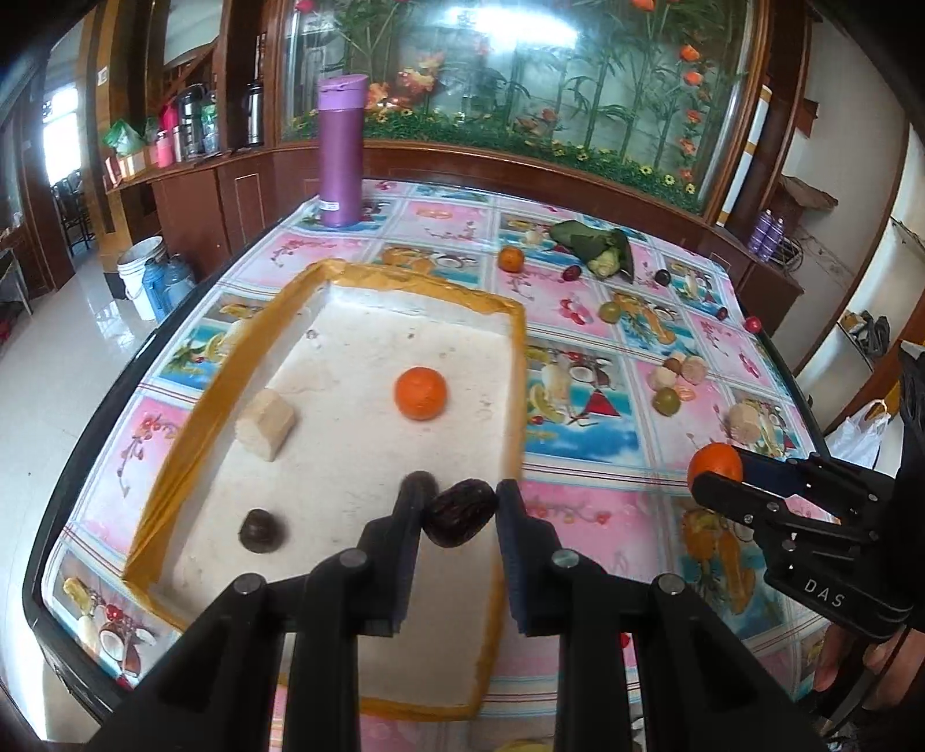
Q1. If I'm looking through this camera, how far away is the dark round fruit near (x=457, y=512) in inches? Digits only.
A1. 4.3

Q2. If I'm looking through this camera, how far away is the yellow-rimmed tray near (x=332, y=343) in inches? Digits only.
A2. 10.9

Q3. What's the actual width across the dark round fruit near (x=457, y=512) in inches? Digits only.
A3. 0.7

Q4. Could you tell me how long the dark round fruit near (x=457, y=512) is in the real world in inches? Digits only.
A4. 1.0

